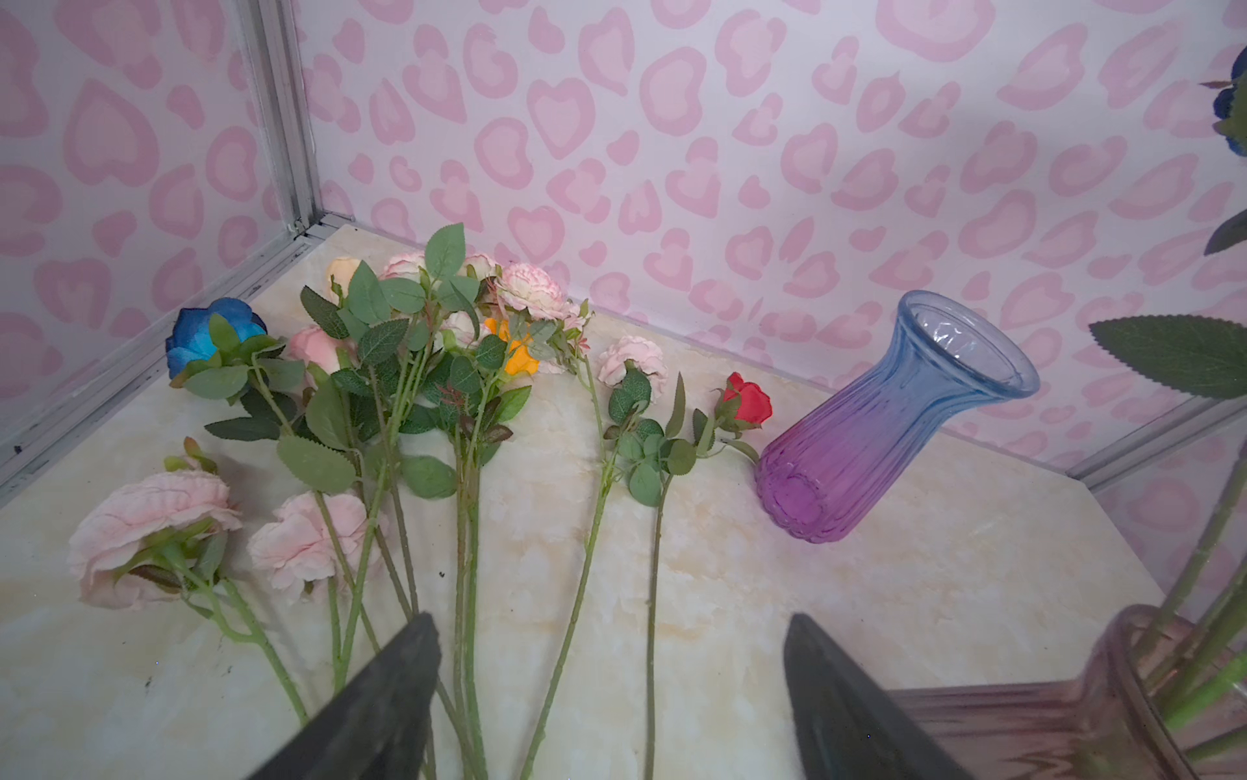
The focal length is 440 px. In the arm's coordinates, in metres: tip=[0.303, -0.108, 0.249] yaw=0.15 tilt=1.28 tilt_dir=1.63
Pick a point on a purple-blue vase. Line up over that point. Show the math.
Purple-blue vase: at (950, 366)
Going straight down, the gripper lands: below the image
Error right in the image: about 0.244 m
Error up in the image: about 0.181 m
Image right, in the arm's axes = (cos(yaw), sin(yaw)) = (cos(0.15), sin(0.15)) = (0.989, 0.149)
Image up, in the arm's axes = (-sin(yaw), cos(yaw)) = (-0.149, 0.989)
Move = error right * image right + error up * image up = 0.244 * (0.989, 0.149) + 0.181 * (-0.149, 0.989) = (0.214, 0.215) m
New position = tip + move = (0.303, -0.108) + (0.214, 0.215) = (0.517, 0.107) m
Length of the move = sqrt(0.214^2 + 0.215^2) = 0.303 m
Lined up already (within 0.02 m)? 0.303 >= 0.02, so no
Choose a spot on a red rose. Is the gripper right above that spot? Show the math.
Red rose: at (755, 402)
Going straight down, the gripper lands: below the image
Error right in the image: about 0.234 m
Error up in the image: about 0.301 m
Image right, in the arm's axes = (cos(yaw), sin(yaw)) = (cos(0.15), sin(0.15)) = (0.989, 0.149)
Image up, in the arm's axes = (-sin(yaw), cos(yaw)) = (-0.149, 0.989)
Move = error right * image right + error up * image up = 0.234 * (0.989, 0.149) + 0.301 * (-0.149, 0.989) = (0.187, 0.333) m
New position = tip + move = (0.303, -0.108) + (0.187, 0.333) = (0.490, 0.225) m
Length of the move = sqrt(0.187^2 + 0.333^2) = 0.382 m
Lined up (within 0.02 m)? 0.382 >= 0.02, so no
